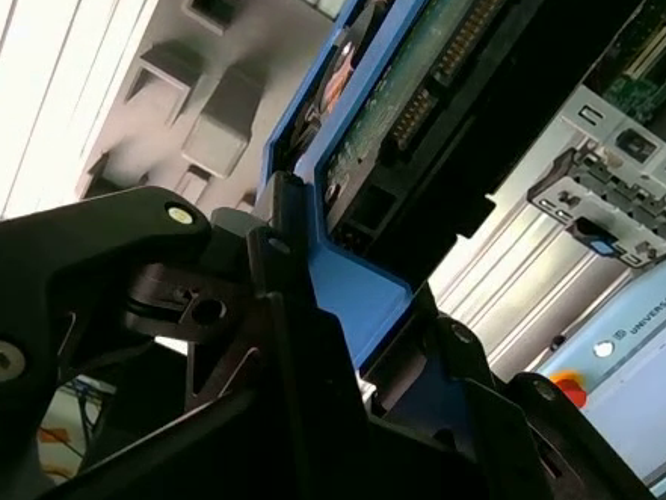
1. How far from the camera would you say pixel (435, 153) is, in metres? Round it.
About 0.13 metres from the camera.
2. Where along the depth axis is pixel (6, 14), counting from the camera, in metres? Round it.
Around 0.41 metres.
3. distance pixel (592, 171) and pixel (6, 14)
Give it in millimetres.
It's about 398 millimetres.
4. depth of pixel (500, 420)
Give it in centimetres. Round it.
The camera is 10 centimetres from pixel (500, 420).
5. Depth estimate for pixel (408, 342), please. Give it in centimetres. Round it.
Roughly 13 centimetres.
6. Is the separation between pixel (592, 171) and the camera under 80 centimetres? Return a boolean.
true
